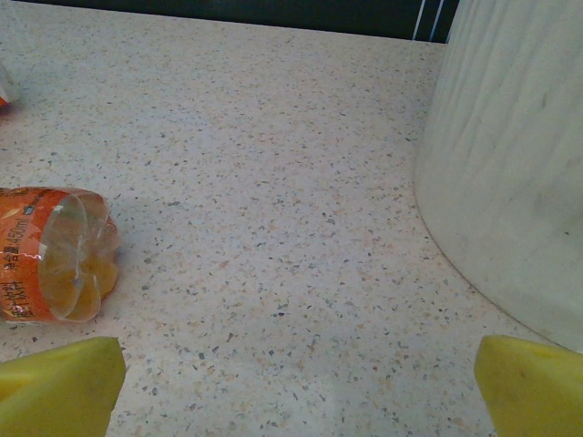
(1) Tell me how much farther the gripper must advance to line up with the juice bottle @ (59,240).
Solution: ~5.9 cm
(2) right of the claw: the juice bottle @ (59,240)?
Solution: no
